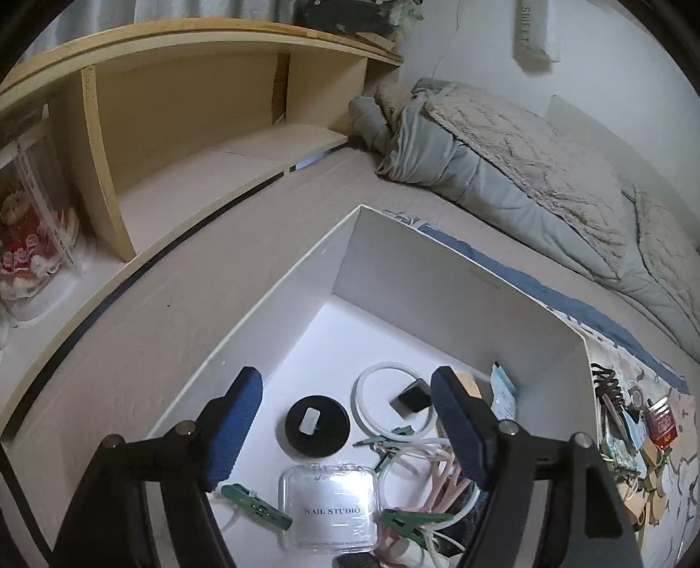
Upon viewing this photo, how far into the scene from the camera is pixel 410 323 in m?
0.290

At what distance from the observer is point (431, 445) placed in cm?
20.5

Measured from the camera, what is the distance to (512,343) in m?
0.248

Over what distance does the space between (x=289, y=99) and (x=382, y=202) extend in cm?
53.5

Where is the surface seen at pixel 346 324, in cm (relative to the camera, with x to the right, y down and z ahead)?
(-0.4, 4.2, 28.9)

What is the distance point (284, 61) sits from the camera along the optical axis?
63.5 centimetres

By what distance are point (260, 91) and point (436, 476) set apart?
89.9cm

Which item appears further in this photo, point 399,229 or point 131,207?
point 131,207

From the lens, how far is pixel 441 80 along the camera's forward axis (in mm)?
792

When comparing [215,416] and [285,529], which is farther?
[285,529]

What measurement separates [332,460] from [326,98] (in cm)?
85.6

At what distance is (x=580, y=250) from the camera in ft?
1.730

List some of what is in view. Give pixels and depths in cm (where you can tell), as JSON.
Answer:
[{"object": "round black tin", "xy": [317, 425], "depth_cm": 19.1}, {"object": "clear hard case", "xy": [329, 506]}, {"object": "thin white ring", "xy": [393, 406]}, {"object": "white box", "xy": [438, 283], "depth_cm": 24.9}]

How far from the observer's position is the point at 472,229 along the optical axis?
54.6 cm

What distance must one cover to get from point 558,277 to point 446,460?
0.524 metres

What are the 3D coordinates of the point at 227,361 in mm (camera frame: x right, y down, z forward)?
(-60, 38, 125)

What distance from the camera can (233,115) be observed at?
0.598 meters

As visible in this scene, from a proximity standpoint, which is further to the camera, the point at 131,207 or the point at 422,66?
the point at 422,66
